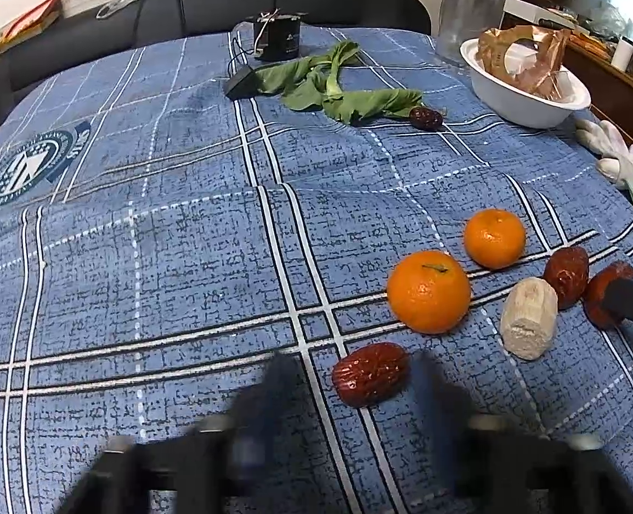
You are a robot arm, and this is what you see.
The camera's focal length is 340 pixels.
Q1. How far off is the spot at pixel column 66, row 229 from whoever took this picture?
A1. 6.1 inches

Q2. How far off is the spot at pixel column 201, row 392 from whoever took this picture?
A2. 4.6 inches

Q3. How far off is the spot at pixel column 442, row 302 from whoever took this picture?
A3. 4.8 inches

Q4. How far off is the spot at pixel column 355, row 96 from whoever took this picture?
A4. 9.9 inches

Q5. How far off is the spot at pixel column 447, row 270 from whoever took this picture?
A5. 4.9 inches

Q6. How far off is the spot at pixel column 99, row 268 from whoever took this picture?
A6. 6.0 inches

